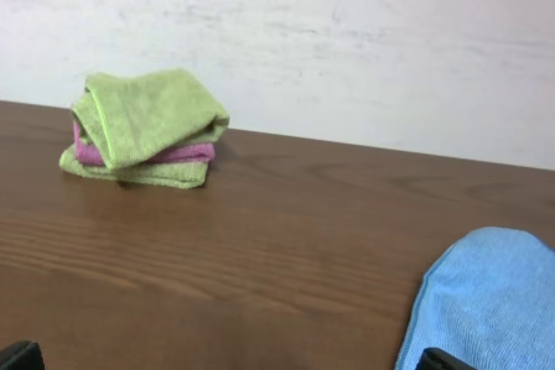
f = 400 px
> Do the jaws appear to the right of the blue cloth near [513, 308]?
No
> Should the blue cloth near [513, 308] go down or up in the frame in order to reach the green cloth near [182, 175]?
Up
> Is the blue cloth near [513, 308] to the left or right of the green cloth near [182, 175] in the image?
Right
